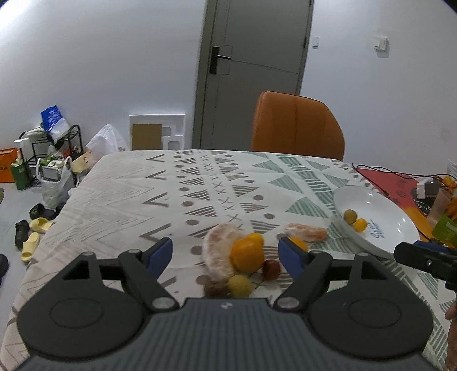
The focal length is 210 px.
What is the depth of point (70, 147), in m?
1.323
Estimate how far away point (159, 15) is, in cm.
111.9
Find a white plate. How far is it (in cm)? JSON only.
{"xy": [389, 227], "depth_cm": 33.7}
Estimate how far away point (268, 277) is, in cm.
23.2
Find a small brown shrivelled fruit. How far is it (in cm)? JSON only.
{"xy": [272, 268], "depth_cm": 23.1}
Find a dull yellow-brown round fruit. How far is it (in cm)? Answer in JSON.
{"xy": [240, 286], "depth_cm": 20.7}
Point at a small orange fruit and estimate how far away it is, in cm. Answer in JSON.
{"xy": [246, 252], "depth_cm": 23.1}
